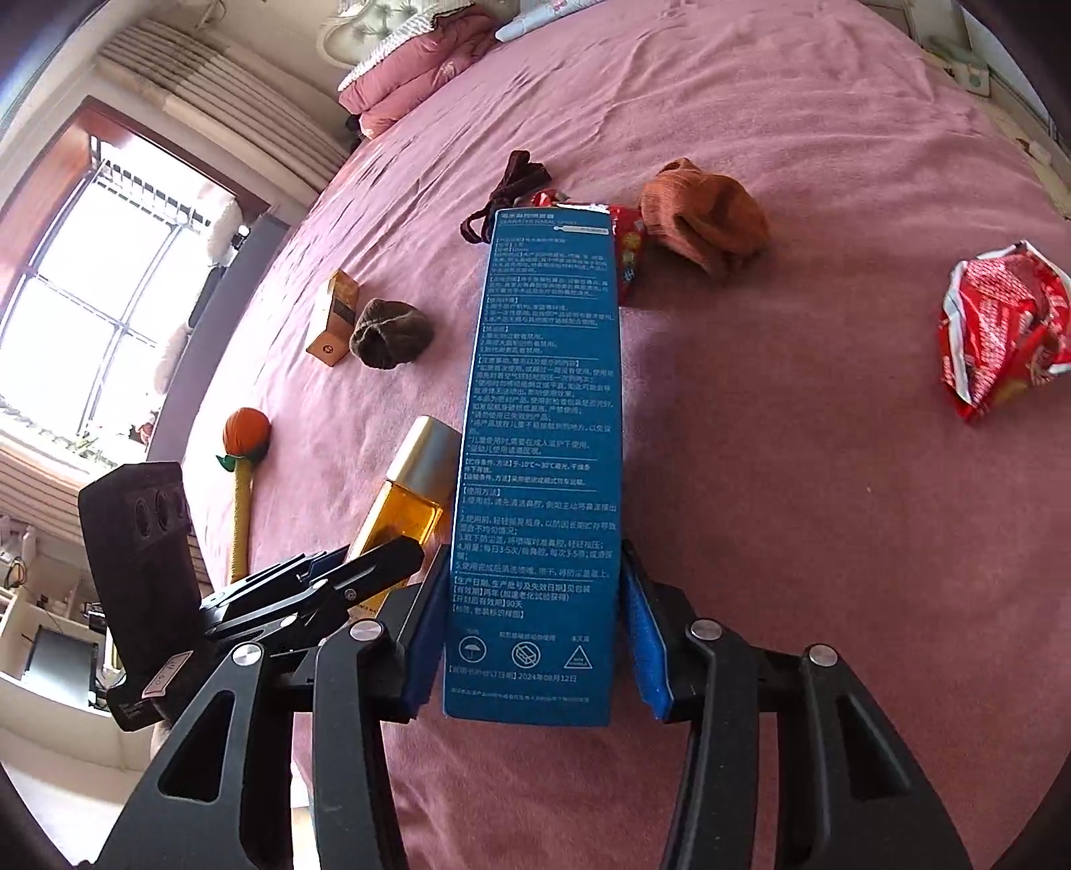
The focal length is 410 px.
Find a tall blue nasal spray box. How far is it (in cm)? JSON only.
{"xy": [542, 436], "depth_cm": 11.4}
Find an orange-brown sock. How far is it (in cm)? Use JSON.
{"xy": [709, 214], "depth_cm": 13.2}
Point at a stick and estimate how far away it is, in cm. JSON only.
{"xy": [245, 461], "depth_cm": 43.9}
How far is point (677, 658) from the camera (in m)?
0.070
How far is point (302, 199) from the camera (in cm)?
167.9
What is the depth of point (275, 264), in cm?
131.9
